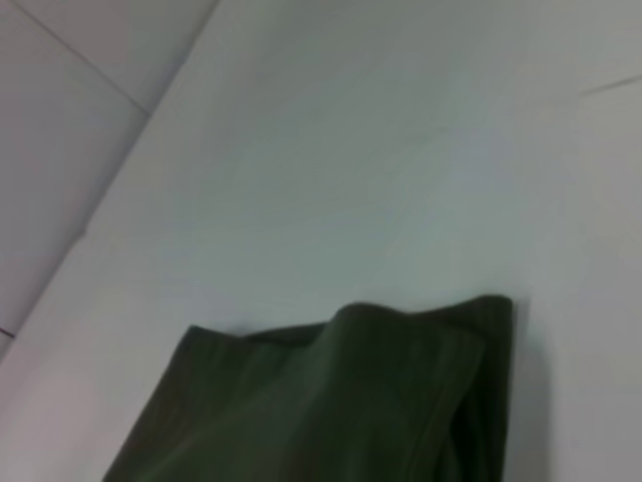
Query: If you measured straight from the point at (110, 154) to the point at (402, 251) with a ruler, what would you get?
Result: 673 mm.
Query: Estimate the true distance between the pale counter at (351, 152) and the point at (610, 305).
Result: 267 mm.
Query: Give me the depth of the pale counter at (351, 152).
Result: 491 mm.
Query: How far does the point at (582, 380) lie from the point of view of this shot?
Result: 254 mm.
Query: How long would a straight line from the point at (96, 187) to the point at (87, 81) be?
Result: 155 mm.
